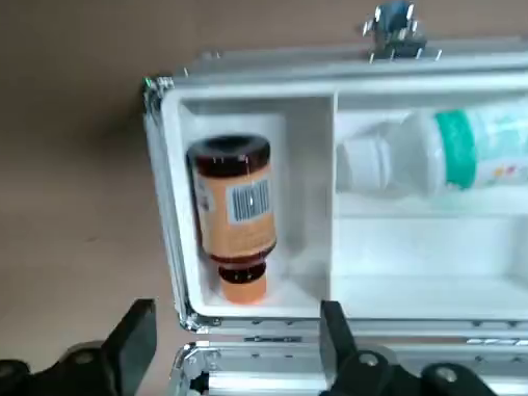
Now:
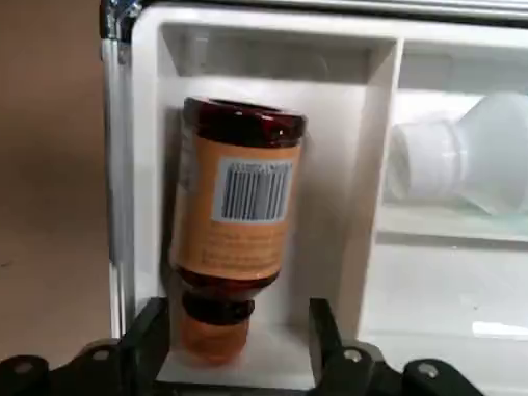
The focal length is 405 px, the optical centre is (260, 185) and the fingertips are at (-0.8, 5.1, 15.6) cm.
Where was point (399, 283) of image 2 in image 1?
[360, 241]
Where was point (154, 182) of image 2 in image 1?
[185, 191]
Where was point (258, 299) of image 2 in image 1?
[268, 259]
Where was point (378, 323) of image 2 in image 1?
[354, 269]
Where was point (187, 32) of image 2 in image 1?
[196, 100]
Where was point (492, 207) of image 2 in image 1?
[411, 193]
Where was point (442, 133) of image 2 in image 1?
[371, 149]
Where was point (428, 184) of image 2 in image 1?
[364, 183]
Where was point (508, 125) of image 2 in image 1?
[415, 141]
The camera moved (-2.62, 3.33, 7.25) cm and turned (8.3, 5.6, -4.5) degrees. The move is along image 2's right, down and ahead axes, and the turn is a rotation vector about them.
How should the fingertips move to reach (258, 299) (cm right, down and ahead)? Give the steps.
Match in image 1: (268, 259)
Lens distortion: small
Without the rotation = (268, 259) rotated by (-8.3, -5.6, 4.5) degrees = (219, 321)
Parallax in x = 219 - 258 = -39 px
Pixels from centre = 219 - 260 = -41 px
Depth = (focal length * move right - pixels from centre * move ahead) / parallax = (405 * (-2.62) - (-41) * 7.25) / (-39) = (-1061.1 - (-297.25)) / (-39) = -763.85 / (-39) = 19.6 cm
Right of the camera = (x - centre x) * depth / focal length = (258 - 260) * 19.6 / 405 = -0.1 cm
Down from the camera = (y - centre y) * depth / focal length = (299 - 185) * 19.6 / 405 = 5.5 cm
Offset = (right, down, depth) - fingertips = (-0.1, 5.5, 19.6) - (-0.8, 5.1, 15.6) = (0.7, 0.4, 4.0) cm
Between the fingers? no
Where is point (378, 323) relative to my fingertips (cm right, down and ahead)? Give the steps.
Match in image 1: (354, 269)
Lens distortion: small
Without the rotation = (354, 269) rotated by (-8.3, -5.6, 4.5) degrees = (307, 336)
Parallax in x = 307 - 378 = -71 px
Pixels from centre = 307 - 260 = 47 px
Depth = (focal length * move right - pixels from centre * move ahead) / parallax = (405 * (-2.62) - 47 * 7.25) / (-71) = (-1061.1 - 340.75) / (-71) = -1401.85 / (-71) = 19.7 cm
Right of the camera = (x - centre x) * depth / focal length = (378 - 260) * 19.7 / 405 = 5.7 cm
Down from the camera = (y - centre y) * depth / focal length = (323 - 185) * 19.7 / 405 = 6.7 cm
Offset = (right, down, depth) - fingertips = (5.7, 6.7, 19.7) - (-0.8, 5.1, 15.6) = (6.5, 1.6, 4.1) cm
Between the fingers? no
